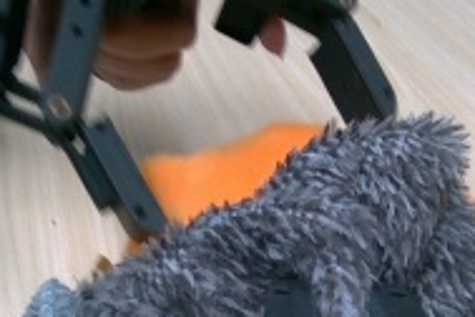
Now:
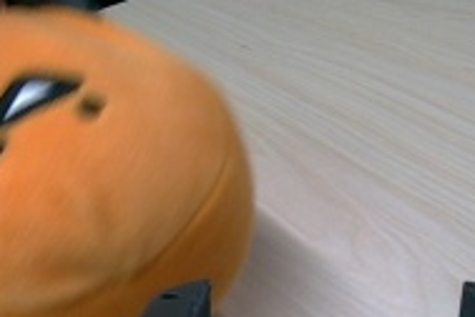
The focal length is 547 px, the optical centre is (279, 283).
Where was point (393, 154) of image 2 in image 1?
out of view
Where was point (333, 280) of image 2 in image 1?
out of view
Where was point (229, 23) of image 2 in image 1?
[461, 8]
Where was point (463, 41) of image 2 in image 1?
out of view
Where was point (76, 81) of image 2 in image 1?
moved
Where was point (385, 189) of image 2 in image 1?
out of view
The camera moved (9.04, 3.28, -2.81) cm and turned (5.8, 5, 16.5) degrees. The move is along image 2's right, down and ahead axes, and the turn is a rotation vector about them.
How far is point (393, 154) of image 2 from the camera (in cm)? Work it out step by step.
Match in image 1: out of view, so can't triangulate
Estimated depth ≈ 30.9 cm
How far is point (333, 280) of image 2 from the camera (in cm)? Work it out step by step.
Match in image 1: out of view, so can't triangulate
Estimated depth ≈ 24.3 cm
